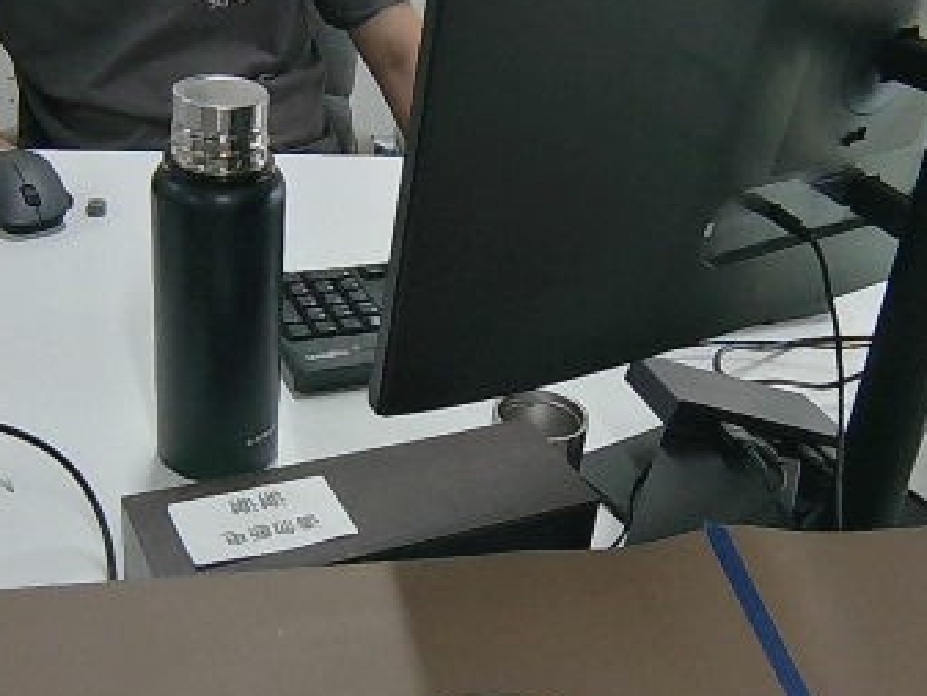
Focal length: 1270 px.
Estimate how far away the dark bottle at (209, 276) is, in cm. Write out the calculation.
Actual size: about 6.5 cm
Opposite edges: (155, 276), (279, 276)
Size in pixels = 279 - 155 = 124 px
Depth = focal length * actual size / size in pixels = 1270 * 6.5 / 124 = 66.6 cm
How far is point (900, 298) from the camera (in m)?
0.639
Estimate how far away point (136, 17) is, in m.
1.372
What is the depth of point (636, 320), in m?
0.636
